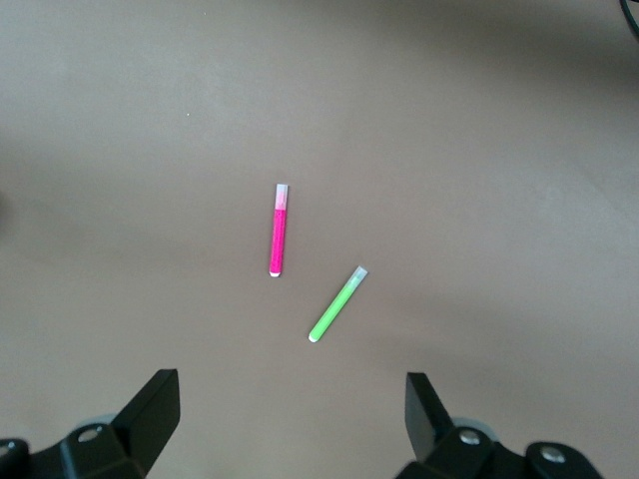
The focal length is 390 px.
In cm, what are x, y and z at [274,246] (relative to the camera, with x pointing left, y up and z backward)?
(6.8, -0.8, -55.0)

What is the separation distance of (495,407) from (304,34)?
1.958 feet

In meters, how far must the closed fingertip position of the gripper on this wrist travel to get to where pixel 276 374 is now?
0.450

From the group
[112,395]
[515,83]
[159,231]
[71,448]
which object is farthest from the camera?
[112,395]

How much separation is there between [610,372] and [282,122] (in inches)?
23.03

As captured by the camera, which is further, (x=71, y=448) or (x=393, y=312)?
(x=393, y=312)

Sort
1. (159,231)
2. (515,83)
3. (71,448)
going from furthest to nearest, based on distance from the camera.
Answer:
(159,231) > (515,83) > (71,448)

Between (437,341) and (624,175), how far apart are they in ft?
1.100

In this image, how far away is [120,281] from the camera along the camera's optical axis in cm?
58.6

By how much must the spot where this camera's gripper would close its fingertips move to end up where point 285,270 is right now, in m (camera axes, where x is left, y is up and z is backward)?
(0.043, 0.016, -0.399)

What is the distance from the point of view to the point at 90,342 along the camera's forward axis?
23.79 inches

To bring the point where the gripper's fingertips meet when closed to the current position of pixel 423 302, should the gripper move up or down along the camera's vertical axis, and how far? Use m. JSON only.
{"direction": "down", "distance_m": 0.029}

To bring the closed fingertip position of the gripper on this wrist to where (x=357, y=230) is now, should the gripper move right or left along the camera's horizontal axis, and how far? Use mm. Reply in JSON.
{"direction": "right", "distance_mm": 62}

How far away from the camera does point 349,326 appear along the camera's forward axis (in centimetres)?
56.6

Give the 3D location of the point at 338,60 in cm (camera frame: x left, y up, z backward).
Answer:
(-2.3, 24.4, -51.8)

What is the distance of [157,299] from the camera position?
1.920ft

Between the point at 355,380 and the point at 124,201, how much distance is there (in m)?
0.436

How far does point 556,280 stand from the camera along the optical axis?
1.753ft

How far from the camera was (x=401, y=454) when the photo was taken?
58.8 cm

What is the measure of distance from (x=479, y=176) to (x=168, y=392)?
491mm

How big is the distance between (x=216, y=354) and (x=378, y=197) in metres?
0.341

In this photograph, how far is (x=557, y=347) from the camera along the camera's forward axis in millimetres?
547

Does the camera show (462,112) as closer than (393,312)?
Yes

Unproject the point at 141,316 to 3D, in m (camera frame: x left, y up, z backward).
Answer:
(0.278, -0.117, -0.591)

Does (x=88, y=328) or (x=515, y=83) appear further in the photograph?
(x=88, y=328)

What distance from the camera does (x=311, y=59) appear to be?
52.1 centimetres

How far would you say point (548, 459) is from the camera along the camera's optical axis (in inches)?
3.70
